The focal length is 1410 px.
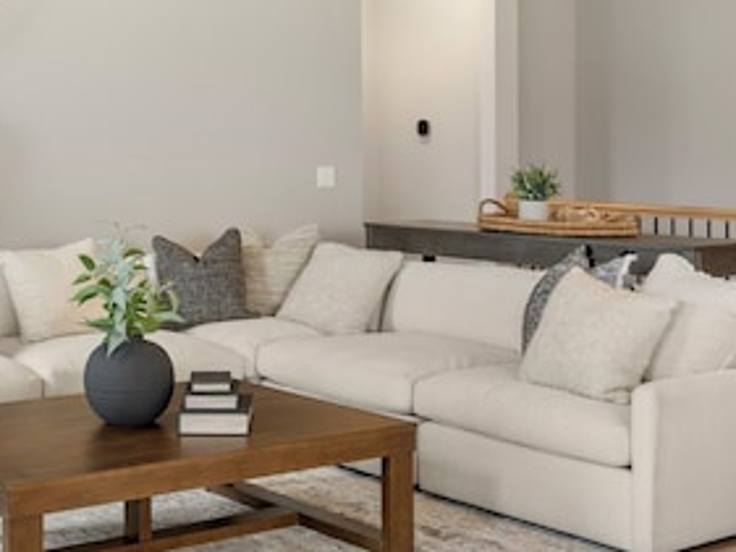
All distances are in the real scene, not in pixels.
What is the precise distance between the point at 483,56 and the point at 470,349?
3.05 metres

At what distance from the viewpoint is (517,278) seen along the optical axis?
572cm

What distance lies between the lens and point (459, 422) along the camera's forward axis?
16.0 ft

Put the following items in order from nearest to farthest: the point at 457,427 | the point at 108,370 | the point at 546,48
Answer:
the point at 108,370 < the point at 457,427 < the point at 546,48

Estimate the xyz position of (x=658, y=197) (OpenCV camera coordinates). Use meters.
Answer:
(1.80, -0.50, 9.07)

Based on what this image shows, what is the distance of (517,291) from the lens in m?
5.65

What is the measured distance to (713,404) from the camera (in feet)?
14.6

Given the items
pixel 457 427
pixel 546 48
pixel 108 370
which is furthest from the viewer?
pixel 546 48

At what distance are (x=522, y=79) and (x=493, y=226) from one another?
2.39m

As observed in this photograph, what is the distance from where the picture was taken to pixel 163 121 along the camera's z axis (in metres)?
6.59

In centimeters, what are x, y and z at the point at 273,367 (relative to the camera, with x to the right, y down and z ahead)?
(-37, 36, 559)

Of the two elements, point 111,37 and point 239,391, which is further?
point 111,37

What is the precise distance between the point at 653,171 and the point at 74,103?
417cm

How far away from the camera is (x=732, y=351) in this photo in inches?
180

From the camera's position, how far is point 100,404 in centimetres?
411

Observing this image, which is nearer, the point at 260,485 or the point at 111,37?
the point at 260,485

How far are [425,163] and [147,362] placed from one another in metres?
5.17

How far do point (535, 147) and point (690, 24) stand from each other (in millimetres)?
1179

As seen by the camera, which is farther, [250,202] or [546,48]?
[546,48]

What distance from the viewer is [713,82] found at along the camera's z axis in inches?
342

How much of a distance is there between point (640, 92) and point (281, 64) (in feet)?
9.56

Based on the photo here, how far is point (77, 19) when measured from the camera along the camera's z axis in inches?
245

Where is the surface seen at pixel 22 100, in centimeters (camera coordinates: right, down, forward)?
(-152, -77, 607)
